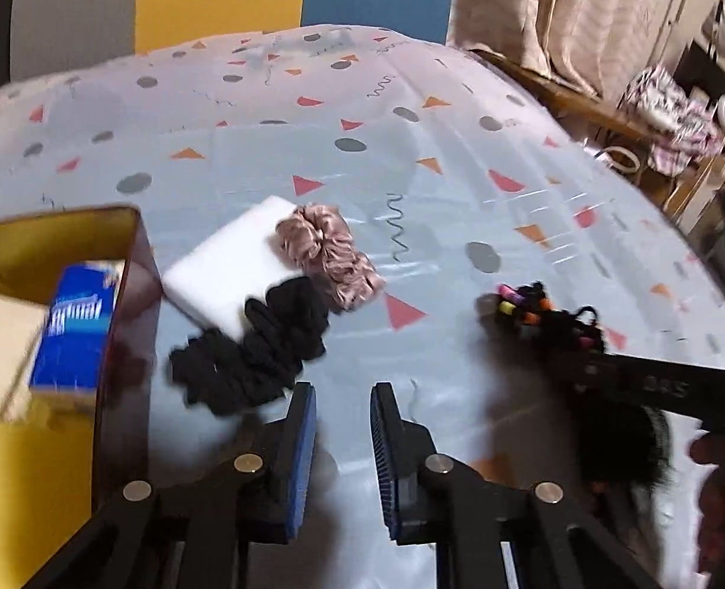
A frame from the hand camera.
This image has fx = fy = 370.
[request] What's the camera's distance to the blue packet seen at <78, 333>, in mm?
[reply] 125 mm, roughly.
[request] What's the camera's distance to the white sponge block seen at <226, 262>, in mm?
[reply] 186 mm, roughly.
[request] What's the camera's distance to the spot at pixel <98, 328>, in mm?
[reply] 129 mm, roughly.
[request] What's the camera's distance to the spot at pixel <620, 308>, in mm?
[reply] 268 mm, roughly.
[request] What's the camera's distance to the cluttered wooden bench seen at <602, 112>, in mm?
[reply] 778 mm, roughly.
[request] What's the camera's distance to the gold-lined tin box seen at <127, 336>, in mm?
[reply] 122 mm, roughly.
